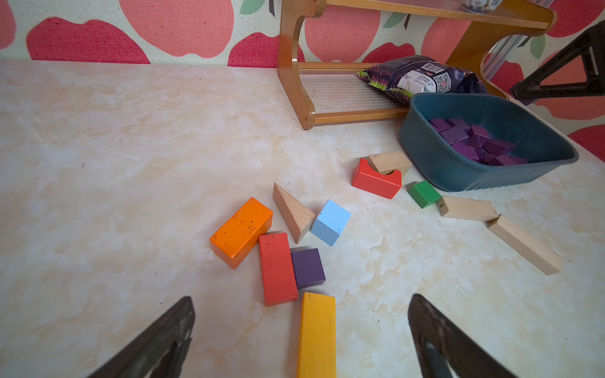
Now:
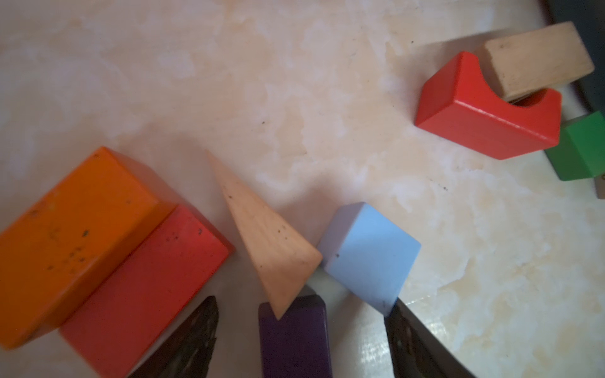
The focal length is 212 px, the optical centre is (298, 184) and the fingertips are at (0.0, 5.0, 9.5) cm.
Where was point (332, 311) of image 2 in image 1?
[321, 252]
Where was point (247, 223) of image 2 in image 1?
[289, 202]
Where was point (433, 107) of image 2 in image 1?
[355, 177]
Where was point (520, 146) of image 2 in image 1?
[392, 190]
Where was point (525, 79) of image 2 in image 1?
[384, 166]
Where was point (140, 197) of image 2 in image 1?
[267, 210]
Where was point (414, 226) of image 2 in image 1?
[355, 222]
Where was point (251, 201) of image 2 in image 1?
[290, 196]
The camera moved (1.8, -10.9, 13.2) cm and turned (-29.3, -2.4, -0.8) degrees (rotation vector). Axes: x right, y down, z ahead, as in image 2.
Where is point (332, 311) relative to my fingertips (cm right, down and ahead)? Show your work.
Match in image 1: (321, 252)
Lens distortion: small
Without the rotation = (321, 252) rotated by (29.3, 2.4, 0.8) degrees = (329, 141)
Parallax in y = 141 - 311 = -170 px
Pixels from centre = 141 - 184 = -43 px
Depth = (focal length * move down - pixels from centre * move ahead) / parallax = (212 * (-10.9) - (-43) * 13.2) / (-170) = (-2310.8 - (-567.6)) / (-170) = -1743.2 / (-170) = 10.3 cm
Right of the camera ~ 1.6 cm
Down from the camera ~ 5.9 cm
Offset = (right, down, depth) - fingertips = (1.6, 5.9, 10.3) - (0.0, 5.0, 9.5) = (1.6, 0.9, 0.8) cm
Between the fingers? yes
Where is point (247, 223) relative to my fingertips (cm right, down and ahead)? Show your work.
Match in image 1: (289, 202)
Lens distortion: small
Without the rotation = (289, 202) rotated by (29.3, 2.4, 0.8) degrees = (298, 88)
Parallax in y = 88 - 223 = -135 px
Pixels from centre = 88 - 184 = -96 px
Depth = (focal length * move down - pixels from centre * move ahead) / parallax = (212 * (-10.9) - (-96) * 13.2) / (-135) = (-2310.8 - (-1267.2)) / (-135) = -1043.6 / (-135) = 7.7 cm
Right of the camera = (x - centre x) * depth / focal length = (247 - 298) * 7.7 / 212 = -1.9 cm
Down from the camera = (y - centre y) * depth / focal length = (223 - 184) * 7.7 / 212 = 1.4 cm
Offset = (right, down, depth) - fingertips = (-1.9, 1.4, 7.7) - (0.0, 5.0, 9.5) = (-1.9, -3.6, -1.8) cm
Between the fingers? no
